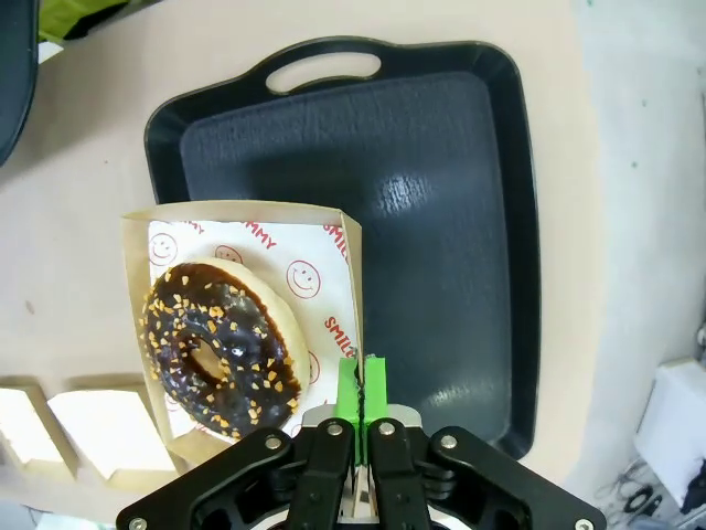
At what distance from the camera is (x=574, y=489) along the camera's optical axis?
1.641 metres

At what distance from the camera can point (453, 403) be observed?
365 mm

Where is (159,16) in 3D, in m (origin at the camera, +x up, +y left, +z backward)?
(0.219, 0.165, -0.260)

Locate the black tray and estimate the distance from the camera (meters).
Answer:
(441, 199), 0.308 meters

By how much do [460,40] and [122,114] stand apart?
288 mm

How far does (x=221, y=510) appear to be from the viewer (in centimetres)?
8.0

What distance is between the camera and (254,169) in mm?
299

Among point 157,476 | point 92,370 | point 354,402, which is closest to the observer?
point 354,402

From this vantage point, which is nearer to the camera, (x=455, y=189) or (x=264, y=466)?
(x=264, y=466)

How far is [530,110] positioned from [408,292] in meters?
0.185

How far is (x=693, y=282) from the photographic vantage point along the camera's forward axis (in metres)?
1.270

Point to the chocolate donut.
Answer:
(221,349)

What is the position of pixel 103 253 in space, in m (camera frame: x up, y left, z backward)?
(0.020, 0.233, -0.321)

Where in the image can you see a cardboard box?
(143,237)

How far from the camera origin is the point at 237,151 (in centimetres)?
29.4

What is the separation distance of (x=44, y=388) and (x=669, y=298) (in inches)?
75.35

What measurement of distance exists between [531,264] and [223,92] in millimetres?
276

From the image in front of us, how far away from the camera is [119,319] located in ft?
1.117

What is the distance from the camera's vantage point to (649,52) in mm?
973

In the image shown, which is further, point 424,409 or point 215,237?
point 424,409
